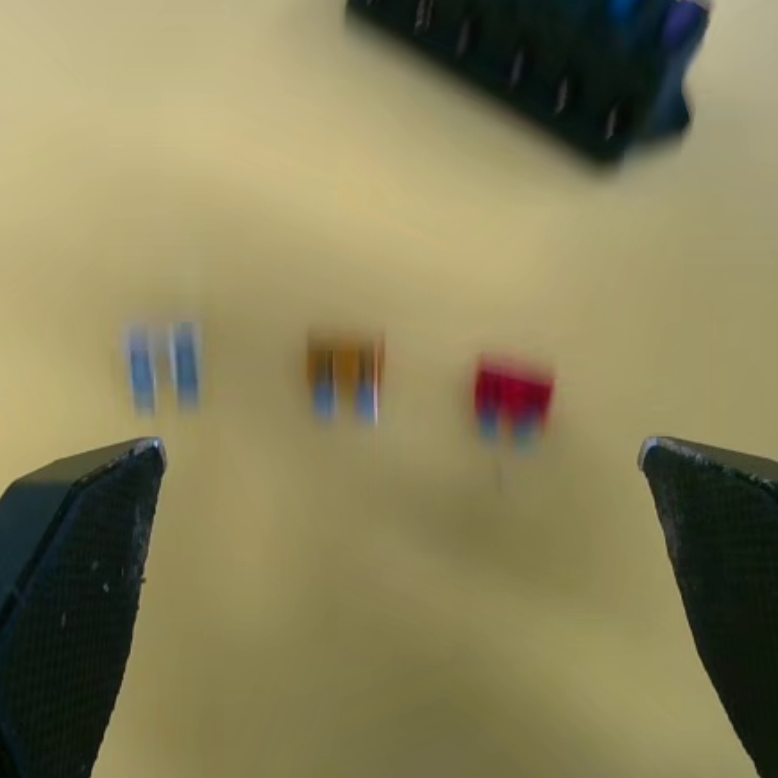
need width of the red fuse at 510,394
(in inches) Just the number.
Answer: 0.7
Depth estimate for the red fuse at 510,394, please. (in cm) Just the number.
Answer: 17.9
